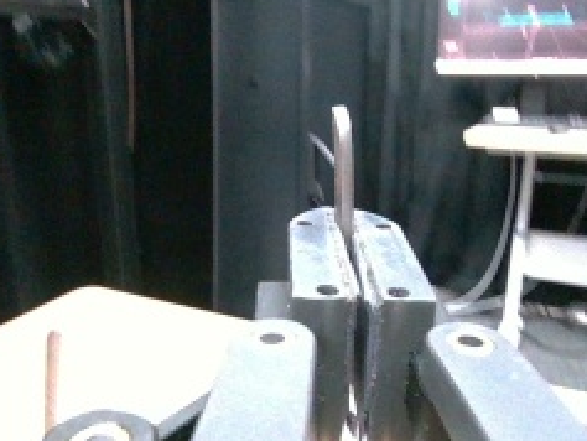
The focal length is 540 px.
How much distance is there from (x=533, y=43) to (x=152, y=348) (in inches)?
59.31

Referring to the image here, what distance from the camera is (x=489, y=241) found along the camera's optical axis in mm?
1994

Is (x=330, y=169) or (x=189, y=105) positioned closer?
(x=189, y=105)

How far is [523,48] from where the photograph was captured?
162.1 centimetres

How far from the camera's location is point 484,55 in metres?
1.676

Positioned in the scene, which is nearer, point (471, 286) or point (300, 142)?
point (300, 142)

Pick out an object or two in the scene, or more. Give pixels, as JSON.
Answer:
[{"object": "thin spoon handle", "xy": [343, 174]}]

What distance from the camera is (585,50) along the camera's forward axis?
60.92 inches

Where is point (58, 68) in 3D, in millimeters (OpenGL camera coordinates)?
(-617, 400, -1406)

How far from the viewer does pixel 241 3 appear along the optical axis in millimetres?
1558

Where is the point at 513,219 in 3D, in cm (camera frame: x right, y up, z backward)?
(78.6, 0.5, -191.6)

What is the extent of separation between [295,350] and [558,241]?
1.843m

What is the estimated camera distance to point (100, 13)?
1.407 metres

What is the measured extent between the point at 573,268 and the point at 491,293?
0.383m

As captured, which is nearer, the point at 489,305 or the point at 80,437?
the point at 80,437

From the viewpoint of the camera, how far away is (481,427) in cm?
5.5

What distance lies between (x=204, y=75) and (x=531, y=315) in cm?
143.5

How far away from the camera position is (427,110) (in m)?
2.027
